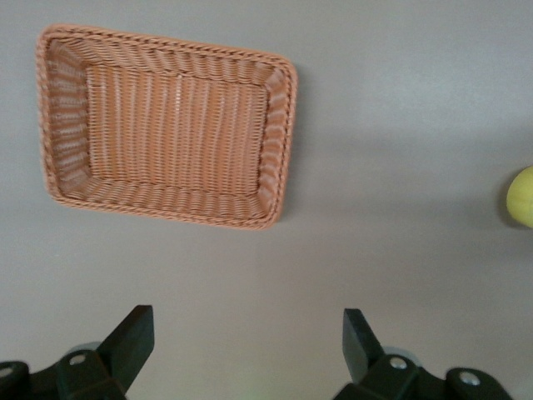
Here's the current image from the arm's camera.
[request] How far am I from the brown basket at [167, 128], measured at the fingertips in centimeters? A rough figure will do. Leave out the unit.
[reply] 41
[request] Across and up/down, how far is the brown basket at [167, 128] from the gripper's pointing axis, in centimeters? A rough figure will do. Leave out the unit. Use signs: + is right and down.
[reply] [-15, -15]
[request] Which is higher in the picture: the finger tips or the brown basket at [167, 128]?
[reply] the brown basket at [167, 128]
